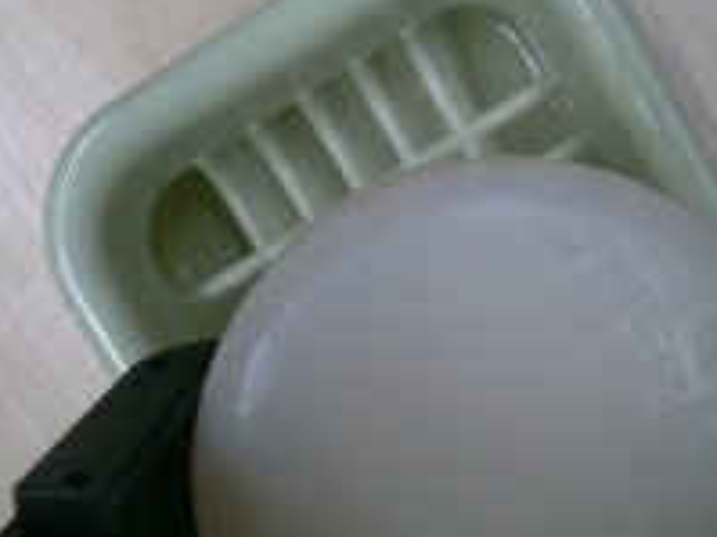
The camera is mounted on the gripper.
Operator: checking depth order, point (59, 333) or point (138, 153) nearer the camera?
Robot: Point (138, 153).
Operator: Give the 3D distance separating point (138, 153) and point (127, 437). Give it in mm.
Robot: ~45 millimeters.
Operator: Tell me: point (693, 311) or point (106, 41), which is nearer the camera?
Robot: Point (693, 311).
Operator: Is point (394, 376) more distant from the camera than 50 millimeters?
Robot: Yep.
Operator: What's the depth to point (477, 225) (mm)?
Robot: ~69 millimeters.
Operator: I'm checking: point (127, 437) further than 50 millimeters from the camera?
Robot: Yep.
